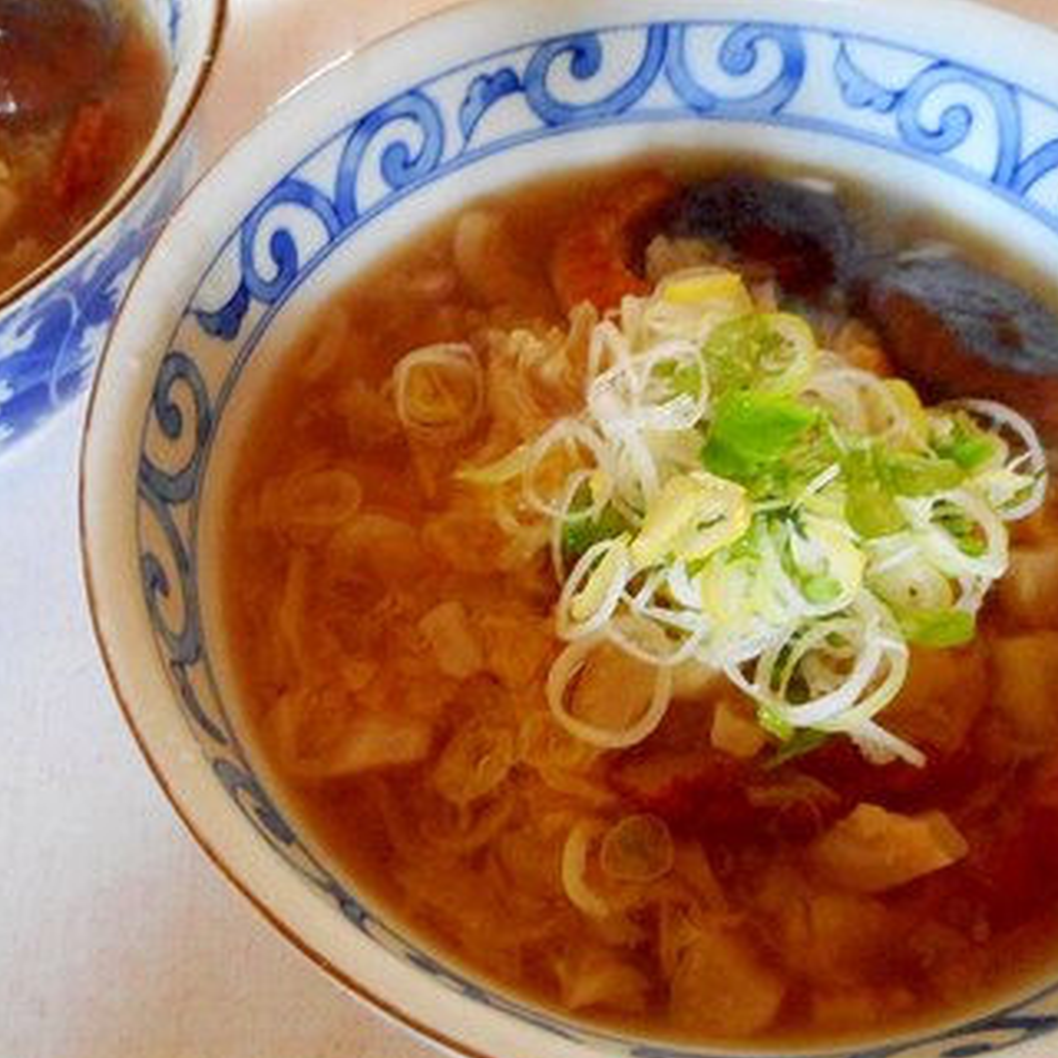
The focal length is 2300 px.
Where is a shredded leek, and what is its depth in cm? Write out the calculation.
Position in the image: (768, 514)
Opposite edges: (464, 474), (986, 586)
Span in the image = √((986 - 464)² + (586 - 474)²) = 534 px
Physical span ≈ 7.6 cm
Distance from the camera = focal length · physical span / span in the image = 2300 · 7.6 / 534 = 32.7 cm
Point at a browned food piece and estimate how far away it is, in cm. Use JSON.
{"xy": [980, 342], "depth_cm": 35.9}
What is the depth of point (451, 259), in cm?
37.9
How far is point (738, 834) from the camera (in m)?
0.329
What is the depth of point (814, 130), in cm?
38.2
